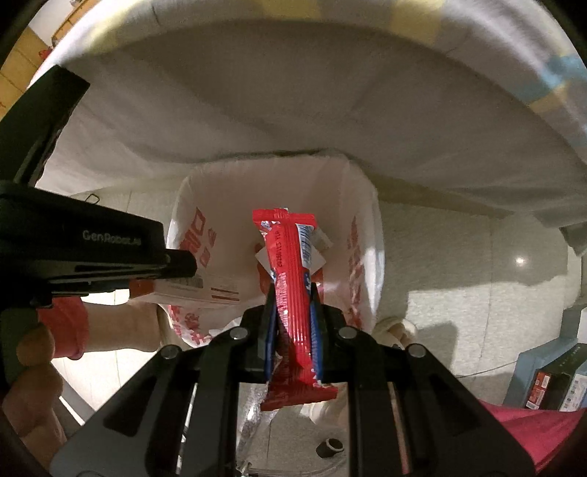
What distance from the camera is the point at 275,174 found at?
25.8cm

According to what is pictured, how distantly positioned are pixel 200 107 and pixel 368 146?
0.137m

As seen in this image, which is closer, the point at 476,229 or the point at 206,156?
the point at 206,156

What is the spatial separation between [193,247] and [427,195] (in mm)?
355

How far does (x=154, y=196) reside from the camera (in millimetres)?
510

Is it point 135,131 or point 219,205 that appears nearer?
point 135,131

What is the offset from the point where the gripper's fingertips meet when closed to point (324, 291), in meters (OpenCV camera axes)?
(0.054, 0.065, 0.267)

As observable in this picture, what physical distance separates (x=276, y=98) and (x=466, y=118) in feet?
0.372

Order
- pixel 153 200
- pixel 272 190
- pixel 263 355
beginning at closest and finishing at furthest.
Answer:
pixel 263 355 < pixel 272 190 < pixel 153 200

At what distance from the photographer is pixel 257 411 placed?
29.8 cm

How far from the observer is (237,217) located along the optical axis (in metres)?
0.350

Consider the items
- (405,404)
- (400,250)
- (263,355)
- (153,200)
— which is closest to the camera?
(405,404)

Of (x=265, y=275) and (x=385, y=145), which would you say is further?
(x=265, y=275)

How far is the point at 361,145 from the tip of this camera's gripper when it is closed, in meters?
0.135

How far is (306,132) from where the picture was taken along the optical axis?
0.544 ft

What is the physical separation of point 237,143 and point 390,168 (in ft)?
0.528

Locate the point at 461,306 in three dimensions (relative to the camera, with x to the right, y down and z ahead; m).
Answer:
(0.369, 0.157, 0.376)

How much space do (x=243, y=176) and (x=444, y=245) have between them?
42.0cm

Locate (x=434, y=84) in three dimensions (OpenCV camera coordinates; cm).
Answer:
(6.3, -6.8, 7.0)

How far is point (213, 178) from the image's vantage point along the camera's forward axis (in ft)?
0.863

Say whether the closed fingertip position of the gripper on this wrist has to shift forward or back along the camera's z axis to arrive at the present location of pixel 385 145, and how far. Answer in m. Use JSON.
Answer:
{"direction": "forward", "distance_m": 0.036}

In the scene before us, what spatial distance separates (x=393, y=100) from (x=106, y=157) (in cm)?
27.8

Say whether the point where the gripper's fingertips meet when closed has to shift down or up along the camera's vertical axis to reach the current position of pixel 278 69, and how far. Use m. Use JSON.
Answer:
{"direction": "up", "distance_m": 0.114}

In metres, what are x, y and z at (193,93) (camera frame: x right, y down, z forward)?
(-0.059, -0.084, 0.105)

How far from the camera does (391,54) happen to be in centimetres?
5.9

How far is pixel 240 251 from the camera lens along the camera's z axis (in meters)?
0.381

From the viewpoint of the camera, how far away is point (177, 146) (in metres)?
0.193
